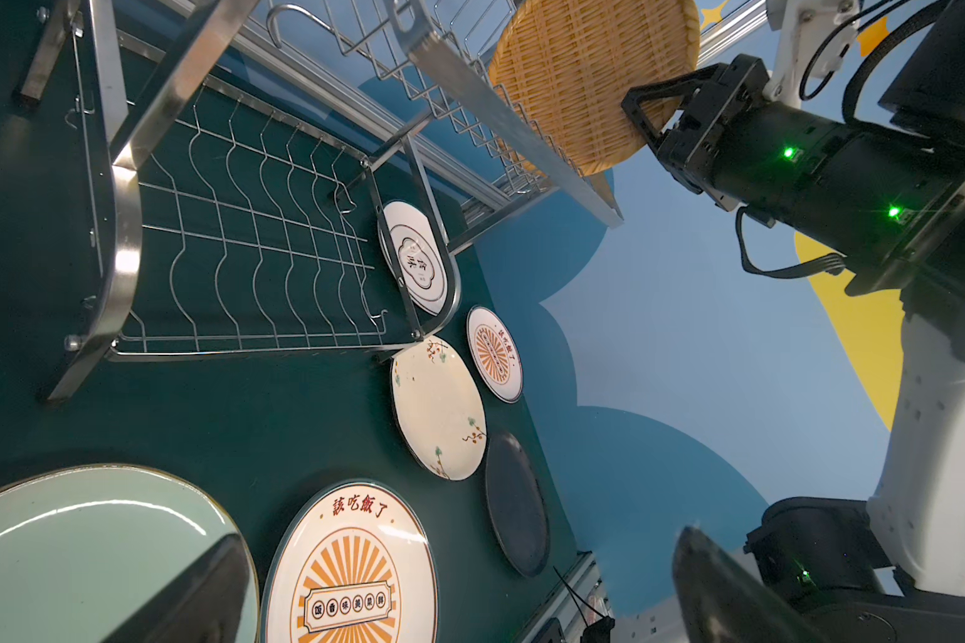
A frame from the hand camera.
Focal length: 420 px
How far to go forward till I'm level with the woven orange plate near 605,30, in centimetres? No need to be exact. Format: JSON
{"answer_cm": 34}
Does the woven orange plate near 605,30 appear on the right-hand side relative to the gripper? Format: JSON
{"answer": true}
